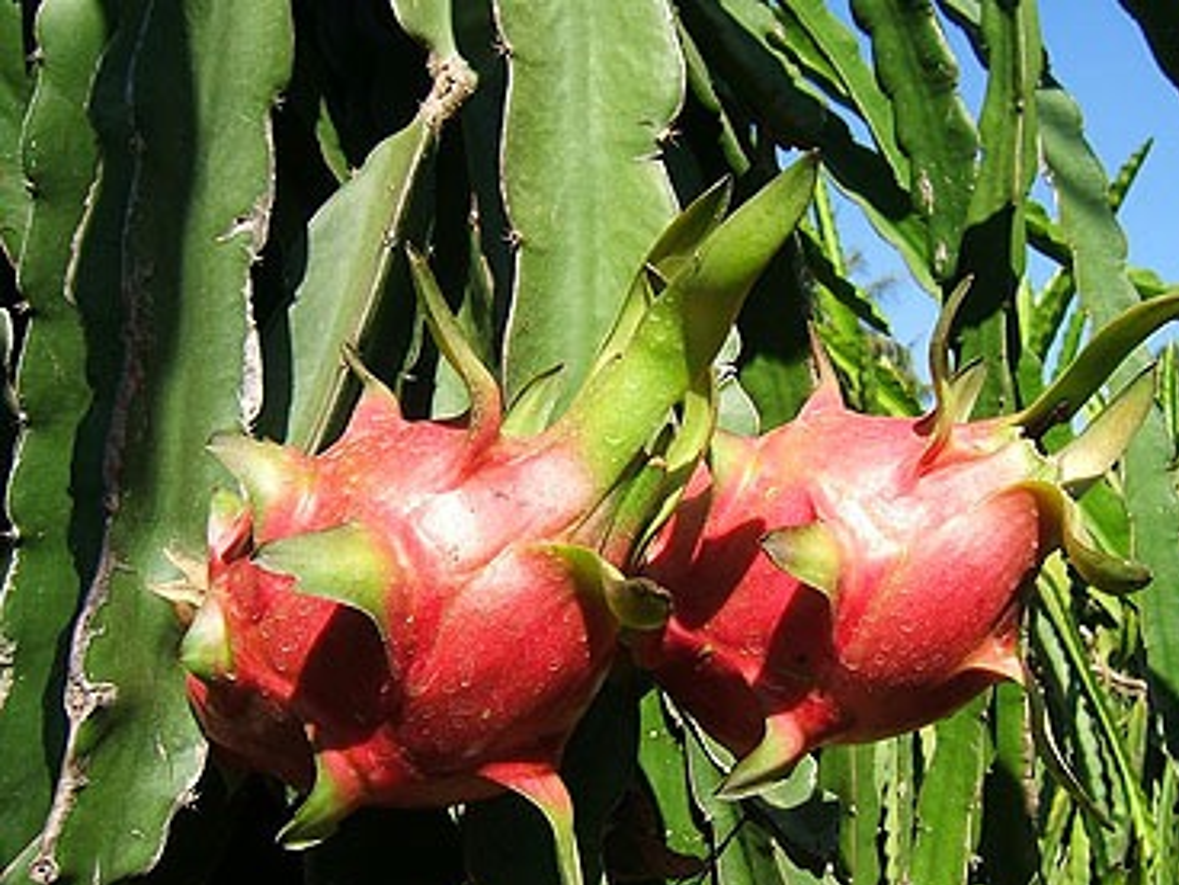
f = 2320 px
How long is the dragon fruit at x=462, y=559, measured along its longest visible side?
About 19.4 cm
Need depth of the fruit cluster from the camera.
About 57.4 cm
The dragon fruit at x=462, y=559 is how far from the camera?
About 54.8 cm
